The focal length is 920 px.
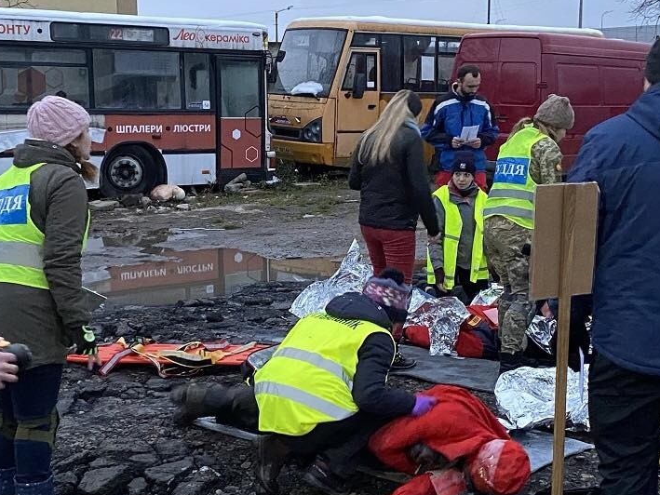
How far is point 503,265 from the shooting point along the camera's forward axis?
5.73 metres

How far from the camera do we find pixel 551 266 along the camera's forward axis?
3.04 metres

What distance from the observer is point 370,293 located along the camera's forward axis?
459cm

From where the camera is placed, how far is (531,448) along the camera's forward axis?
453 centimetres

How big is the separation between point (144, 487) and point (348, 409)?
1.02 metres

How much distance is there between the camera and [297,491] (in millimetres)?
4173

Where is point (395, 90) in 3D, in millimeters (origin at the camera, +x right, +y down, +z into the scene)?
(1286, -3094, 18167)

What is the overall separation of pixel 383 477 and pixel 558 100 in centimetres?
269

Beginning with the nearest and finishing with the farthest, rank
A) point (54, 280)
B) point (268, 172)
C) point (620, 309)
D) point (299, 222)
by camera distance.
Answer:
point (620, 309) → point (54, 280) → point (299, 222) → point (268, 172)

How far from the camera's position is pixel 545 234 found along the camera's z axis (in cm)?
303

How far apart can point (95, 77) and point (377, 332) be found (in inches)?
462

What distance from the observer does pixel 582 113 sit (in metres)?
14.9

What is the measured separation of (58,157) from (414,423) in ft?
6.11

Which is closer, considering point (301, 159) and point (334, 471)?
point (334, 471)

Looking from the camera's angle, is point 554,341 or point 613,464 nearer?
point 613,464

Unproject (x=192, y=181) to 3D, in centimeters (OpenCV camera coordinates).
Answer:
(-237, -113, 1584)

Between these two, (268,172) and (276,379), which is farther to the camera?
(268,172)

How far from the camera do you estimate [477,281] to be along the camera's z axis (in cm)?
736

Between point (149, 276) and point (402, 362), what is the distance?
13.9ft

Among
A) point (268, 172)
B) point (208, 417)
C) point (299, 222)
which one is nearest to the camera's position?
point (208, 417)

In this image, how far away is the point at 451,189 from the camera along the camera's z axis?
7.24 m

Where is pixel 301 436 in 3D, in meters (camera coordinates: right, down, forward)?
(-0.13, 0.82, 3.99)

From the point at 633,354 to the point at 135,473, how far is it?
2.42 metres
